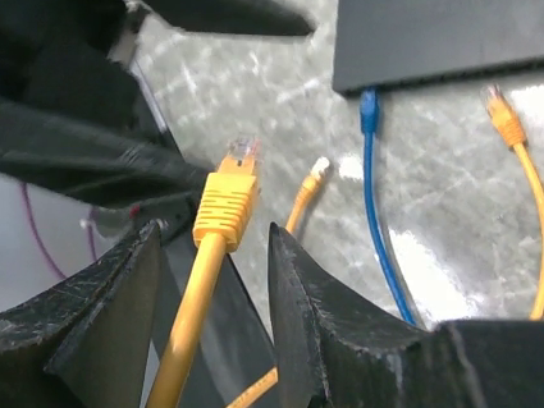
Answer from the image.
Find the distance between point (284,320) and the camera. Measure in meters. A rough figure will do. ~0.10 meters
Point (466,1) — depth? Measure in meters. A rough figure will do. ~0.34 meters
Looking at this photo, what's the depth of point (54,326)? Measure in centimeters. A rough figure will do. ~7 centimeters
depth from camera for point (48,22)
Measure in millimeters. ~175 millimeters
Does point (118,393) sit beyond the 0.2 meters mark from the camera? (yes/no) no
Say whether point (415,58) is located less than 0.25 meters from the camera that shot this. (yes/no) no
